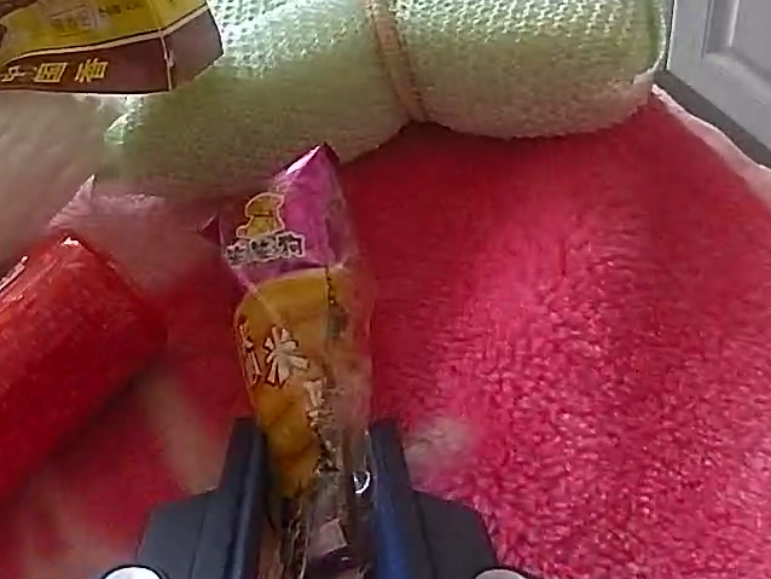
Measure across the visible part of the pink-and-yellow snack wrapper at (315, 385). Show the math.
Physical size: about 2.0 cm
Endpoints: (248, 394), (369, 379)
Size in the image = sqrt((369 - 248)^2 + (394 - 379)^2) = 122 px
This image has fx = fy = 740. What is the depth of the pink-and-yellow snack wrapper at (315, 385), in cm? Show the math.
Depth = focal length * physical size / size in the image = 740 * 2.0 / 122 = 12.1 cm
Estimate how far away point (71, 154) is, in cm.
15.1
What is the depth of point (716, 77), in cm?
75.8
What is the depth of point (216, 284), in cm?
15.8
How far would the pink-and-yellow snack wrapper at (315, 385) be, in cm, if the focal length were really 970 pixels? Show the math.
Depth = focal length * physical size / size in the image = 970 * 2.0 / 122 = 15.9 cm
